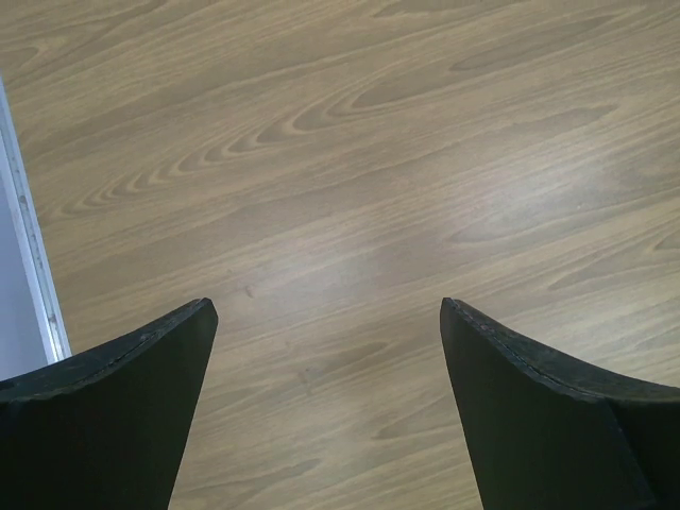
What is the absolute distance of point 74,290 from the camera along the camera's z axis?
1.239 feet

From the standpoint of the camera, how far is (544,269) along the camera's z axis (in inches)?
14.09

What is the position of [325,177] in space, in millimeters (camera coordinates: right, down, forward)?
(-16, -75, 374)

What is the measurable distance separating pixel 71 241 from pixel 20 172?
8.8 cm

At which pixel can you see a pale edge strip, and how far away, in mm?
(27, 213), 392 mm

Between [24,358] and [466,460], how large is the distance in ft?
1.333

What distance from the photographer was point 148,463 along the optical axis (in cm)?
9.9

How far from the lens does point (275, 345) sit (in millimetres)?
364

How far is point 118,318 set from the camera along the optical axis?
1.225 ft

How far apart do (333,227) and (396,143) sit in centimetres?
9.5

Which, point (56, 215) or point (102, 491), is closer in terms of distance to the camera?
point (102, 491)

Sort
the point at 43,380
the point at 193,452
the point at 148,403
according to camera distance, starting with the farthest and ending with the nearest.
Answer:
1. the point at 193,452
2. the point at 148,403
3. the point at 43,380

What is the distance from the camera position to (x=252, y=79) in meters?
0.385

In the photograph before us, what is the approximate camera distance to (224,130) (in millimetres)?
383

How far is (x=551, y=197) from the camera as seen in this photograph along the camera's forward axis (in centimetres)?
36.3

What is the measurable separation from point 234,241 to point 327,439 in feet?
0.627

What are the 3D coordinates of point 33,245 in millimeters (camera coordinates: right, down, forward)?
(-294, -14, 390)

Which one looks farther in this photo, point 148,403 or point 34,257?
point 34,257
